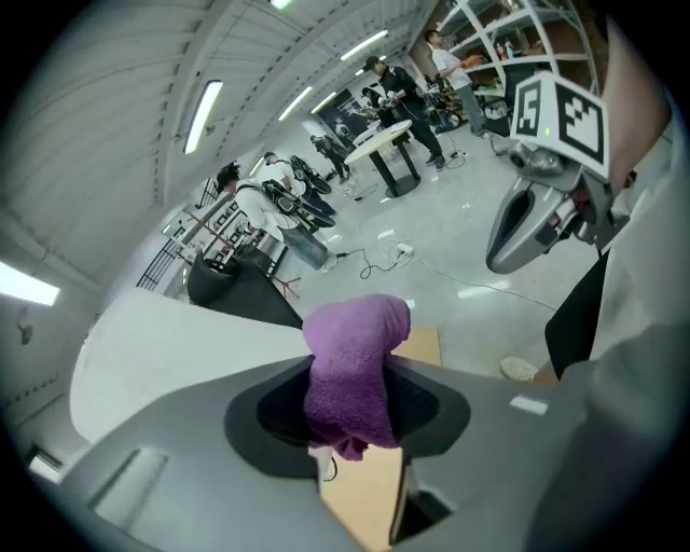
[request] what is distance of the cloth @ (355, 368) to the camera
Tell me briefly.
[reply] From the lens, the cloth @ (355, 368) is about 2.6 in away.
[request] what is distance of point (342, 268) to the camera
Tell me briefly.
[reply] From the lens, point (342, 268) is about 74.6 in away.
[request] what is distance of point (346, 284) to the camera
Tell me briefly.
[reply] From the lens, point (346, 284) is about 66.9 in away.
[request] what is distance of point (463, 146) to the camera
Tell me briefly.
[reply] From the lens, point (463, 146) is about 69.2 in away.
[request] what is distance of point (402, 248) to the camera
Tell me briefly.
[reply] From the lens, point (402, 248) is about 55.3 in away.
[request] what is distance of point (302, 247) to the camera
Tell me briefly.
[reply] From the lens, point (302, 247) is about 68.2 in away.
